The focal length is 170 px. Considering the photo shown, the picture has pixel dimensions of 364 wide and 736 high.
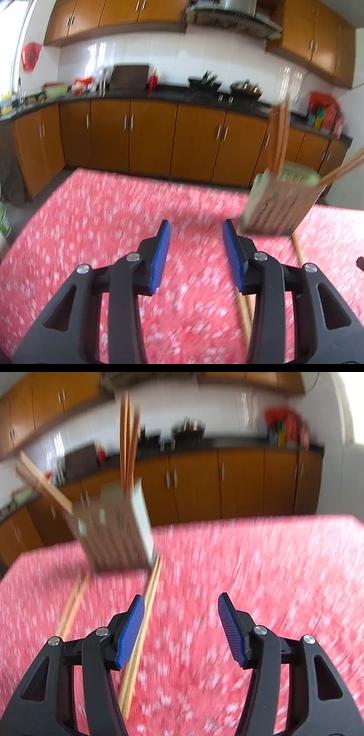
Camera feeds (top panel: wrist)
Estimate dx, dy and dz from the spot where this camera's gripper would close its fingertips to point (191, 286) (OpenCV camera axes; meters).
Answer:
(0.000, 0.115, 0.086)

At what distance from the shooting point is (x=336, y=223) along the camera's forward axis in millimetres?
353

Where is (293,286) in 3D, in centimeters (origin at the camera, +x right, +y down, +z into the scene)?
(5.2, 5.0, 5.8)

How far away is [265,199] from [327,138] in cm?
163.3

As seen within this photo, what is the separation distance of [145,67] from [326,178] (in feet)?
5.883

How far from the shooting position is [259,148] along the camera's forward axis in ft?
4.365

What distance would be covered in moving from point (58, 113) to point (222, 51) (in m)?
1.702

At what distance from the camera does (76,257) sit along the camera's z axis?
22.0cm

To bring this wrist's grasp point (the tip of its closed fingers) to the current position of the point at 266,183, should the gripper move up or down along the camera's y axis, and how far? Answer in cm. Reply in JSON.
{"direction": "up", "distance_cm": 3.3}

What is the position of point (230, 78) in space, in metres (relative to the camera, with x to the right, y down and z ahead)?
(0.477, -1.077, 1.496)

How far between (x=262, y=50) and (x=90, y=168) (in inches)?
84.77

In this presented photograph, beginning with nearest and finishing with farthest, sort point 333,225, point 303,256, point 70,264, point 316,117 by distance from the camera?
point 70,264, point 303,256, point 333,225, point 316,117

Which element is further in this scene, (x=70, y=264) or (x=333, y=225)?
(x=333, y=225)

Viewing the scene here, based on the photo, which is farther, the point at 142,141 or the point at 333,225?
the point at 142,141

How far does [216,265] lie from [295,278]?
0.210m

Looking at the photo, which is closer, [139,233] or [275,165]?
[275,165]

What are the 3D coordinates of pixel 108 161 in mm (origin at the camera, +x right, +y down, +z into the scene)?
(-669, -186, 1462)

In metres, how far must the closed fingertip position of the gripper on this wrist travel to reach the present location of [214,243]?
0.183

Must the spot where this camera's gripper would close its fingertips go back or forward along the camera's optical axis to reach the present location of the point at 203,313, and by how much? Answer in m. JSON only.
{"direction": "forward", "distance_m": 0.050}

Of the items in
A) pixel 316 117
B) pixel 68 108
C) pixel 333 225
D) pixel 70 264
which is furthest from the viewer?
pixel 316 117

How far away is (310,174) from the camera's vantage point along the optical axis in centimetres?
27.2

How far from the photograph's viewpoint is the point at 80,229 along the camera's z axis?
271mm

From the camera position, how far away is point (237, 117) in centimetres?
121.0

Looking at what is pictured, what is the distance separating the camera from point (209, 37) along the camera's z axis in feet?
4.178

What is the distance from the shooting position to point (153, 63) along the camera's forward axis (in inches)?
57.26

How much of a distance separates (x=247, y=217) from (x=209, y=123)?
3.543 ft

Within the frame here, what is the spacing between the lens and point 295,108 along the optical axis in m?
1.575
